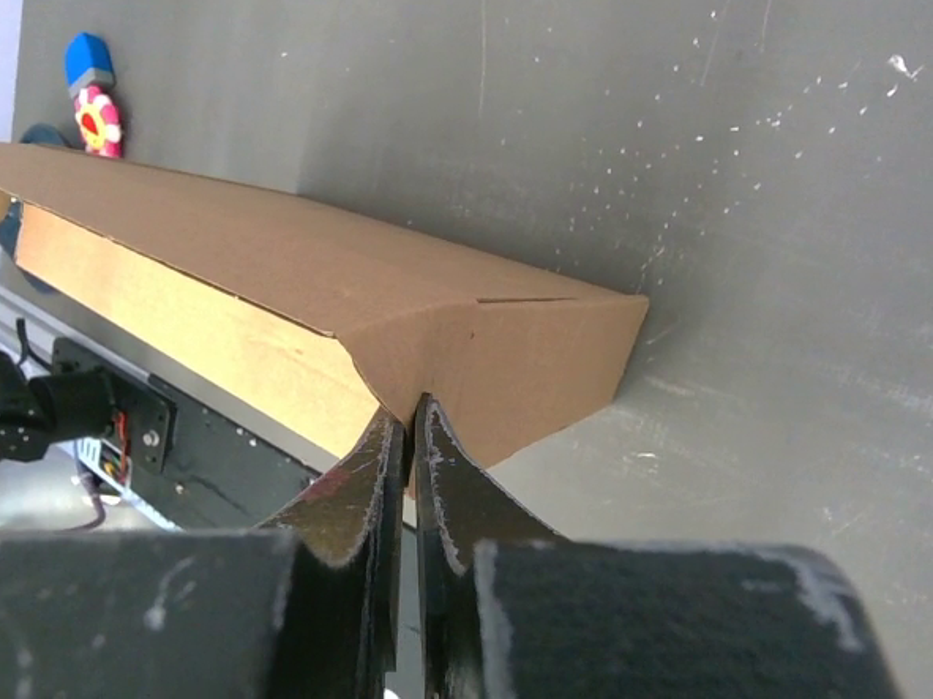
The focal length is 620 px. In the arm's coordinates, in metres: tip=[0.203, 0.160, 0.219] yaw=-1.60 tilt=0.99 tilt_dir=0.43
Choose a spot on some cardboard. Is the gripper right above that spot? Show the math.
Cardboard: at (318, 311)
Going straight down, the gripper lands at: (497, 390)
Gap right in the picture ≈ -0.012 m
Gap up in the picture ≈ 0.024 m
Picture right, in the arm's axes = (cos(yaw), sin(yaw)) = (cos(-1.60), sin(-1.60)) = (-0.029, -1.000)
Picture up, in the arm's axes = (-sin(yaw), cos(yaw)) = (1.000, -0.029)
Move = gap right × picture right + gap up × picture up = -0.012 × (-0.029, -1.000) + 0.024 × (1.000, -0.029) = (0.024, 0.011) m
Goal = tip + move = (0.203, 0.160) + (0.024, 0.011) = (0.227, 0.171) m
Length of the move = √(0.024² + 0.011²) = 0.026 m
Lined up (within 0.02 m)? 0.026 ≥ 0.02, so no
